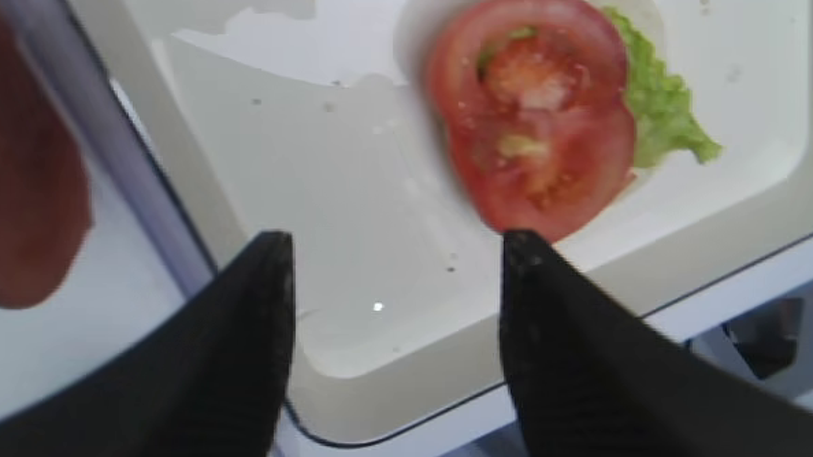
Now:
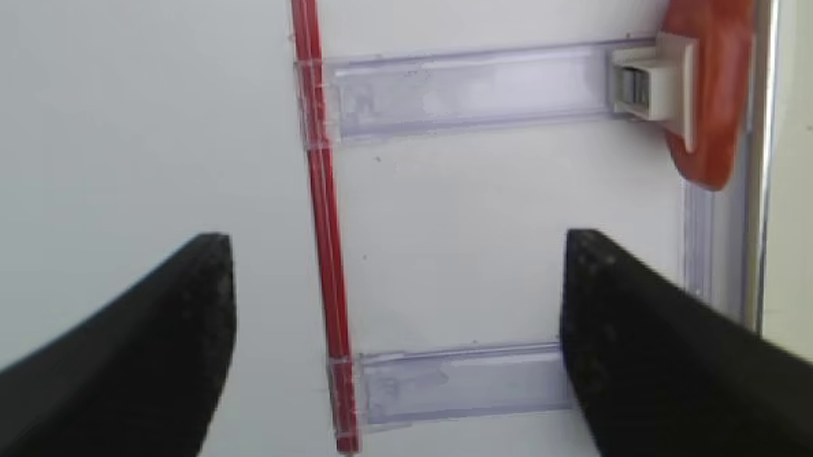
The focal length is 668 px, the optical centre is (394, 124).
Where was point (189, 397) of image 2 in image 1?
on the gripper
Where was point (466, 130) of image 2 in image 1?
out of view
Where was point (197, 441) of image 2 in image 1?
on the gripper
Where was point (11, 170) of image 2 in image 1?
out of view
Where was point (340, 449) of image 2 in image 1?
out of view
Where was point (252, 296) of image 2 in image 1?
out of view
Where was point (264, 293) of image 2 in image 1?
out of view
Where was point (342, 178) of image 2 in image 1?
out of view
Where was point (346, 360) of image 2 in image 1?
out of view
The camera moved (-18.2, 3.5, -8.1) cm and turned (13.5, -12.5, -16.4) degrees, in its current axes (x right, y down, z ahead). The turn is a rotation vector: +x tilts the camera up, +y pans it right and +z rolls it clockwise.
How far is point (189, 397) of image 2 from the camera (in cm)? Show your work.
In image 1: it moves with the camera, so can't triangulate
Depth ≈ 9.8 cm
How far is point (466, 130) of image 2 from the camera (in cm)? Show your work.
In image 1: out of view, so can't triangulate
Depth ≈ 29.5 cm
